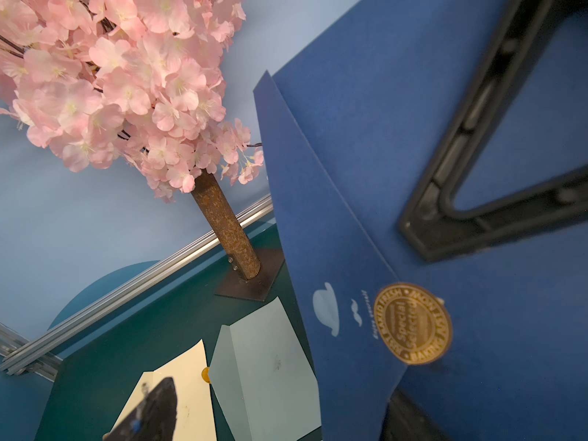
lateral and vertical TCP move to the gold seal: right: 1.6 inches; up: 1.4 inches
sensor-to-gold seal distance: 2.8 inches
